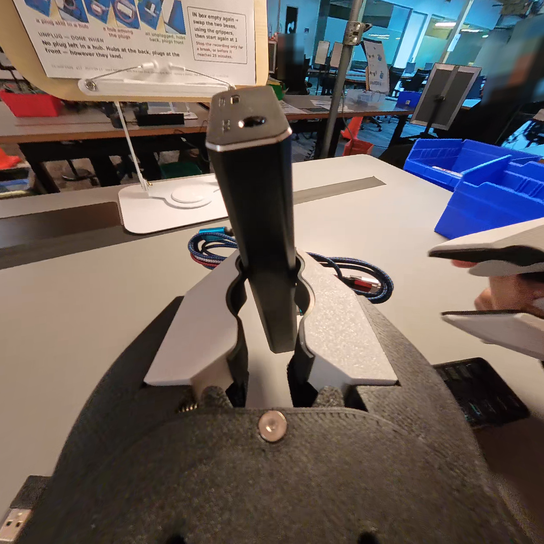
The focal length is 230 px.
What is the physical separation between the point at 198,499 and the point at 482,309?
24.5cm

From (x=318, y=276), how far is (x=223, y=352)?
54 mm

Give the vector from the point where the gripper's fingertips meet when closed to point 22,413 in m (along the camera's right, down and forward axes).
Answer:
(-0.192, 0.125, 0.023)

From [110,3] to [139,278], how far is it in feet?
1.103

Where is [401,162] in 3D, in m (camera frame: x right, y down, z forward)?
(1.111, -0.939, 1.951)

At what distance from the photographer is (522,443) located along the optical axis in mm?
188

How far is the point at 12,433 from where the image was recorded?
6.57 inches

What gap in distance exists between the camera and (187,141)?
1439 mm

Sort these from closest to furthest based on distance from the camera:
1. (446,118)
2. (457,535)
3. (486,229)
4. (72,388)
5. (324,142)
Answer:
(457,535)
(72,388)
(486,229)
(324,142)
(446,118)

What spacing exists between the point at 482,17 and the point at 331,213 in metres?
7.668

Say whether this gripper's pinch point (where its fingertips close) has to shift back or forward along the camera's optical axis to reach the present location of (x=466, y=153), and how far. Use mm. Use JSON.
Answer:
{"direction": "forward", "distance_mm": 616}

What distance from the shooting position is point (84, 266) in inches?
11.31

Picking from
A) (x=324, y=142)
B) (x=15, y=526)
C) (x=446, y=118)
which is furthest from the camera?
(x=446, y=118)

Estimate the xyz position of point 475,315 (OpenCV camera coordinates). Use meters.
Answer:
(0.096, 0.021, 0.108)

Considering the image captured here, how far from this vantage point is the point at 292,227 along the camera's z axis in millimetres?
90

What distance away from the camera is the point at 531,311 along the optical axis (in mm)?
155

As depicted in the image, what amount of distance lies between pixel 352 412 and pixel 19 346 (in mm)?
300

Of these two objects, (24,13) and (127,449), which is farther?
(24,13)

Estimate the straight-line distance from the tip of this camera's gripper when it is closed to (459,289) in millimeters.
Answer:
306

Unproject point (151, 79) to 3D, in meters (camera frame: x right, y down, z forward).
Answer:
(-0.174, -0.278, 0.329)

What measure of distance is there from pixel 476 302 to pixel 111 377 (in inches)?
10.33

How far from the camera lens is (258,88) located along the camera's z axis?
8.2 centimetres

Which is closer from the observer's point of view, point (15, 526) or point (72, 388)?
point (15, 526)

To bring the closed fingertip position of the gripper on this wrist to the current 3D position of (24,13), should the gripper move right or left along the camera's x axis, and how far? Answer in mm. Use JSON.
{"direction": "left", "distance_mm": 277}

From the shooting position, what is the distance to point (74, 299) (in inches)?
9.93

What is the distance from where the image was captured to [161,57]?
32.2 cm

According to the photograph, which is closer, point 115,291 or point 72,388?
point 72,388
